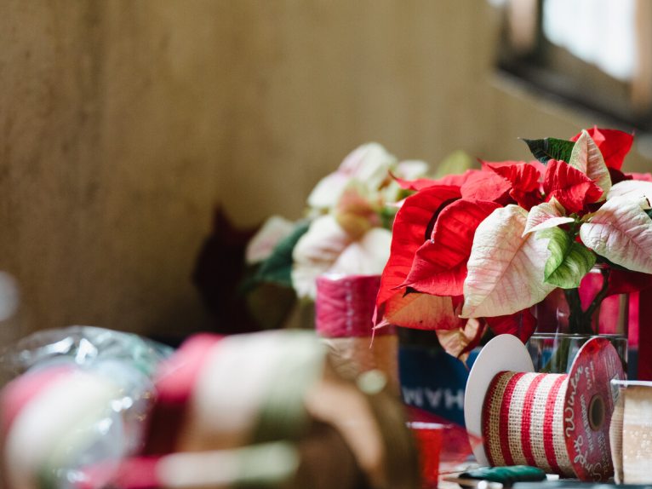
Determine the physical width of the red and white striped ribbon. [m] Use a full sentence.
Measured across, the red and white striped ribbon comes to 0.070 m.
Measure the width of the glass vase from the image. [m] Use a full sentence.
The span of the glass vase from edge to edge is 0.078 m.
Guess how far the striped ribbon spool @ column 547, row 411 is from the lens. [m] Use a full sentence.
Seen from the camera, the striped ribbon spool @ column 547, row 411 lies at a depth of 0.939 m.
